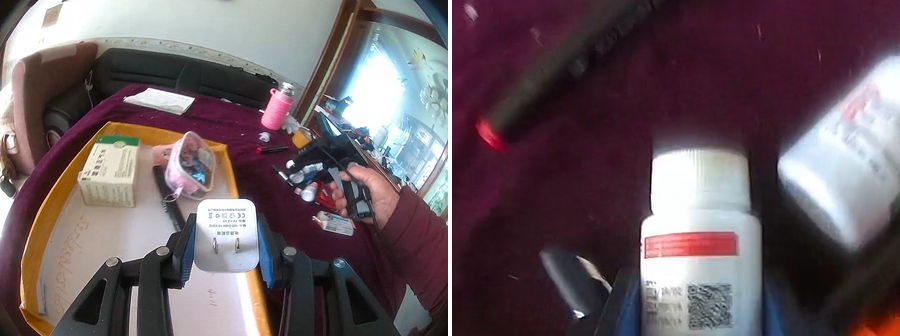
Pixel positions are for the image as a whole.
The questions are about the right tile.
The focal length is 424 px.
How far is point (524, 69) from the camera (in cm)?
17.1
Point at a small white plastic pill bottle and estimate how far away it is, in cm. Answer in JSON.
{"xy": [701, 269], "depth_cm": 10.2}
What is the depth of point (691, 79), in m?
0.151
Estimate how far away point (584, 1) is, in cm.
17.2
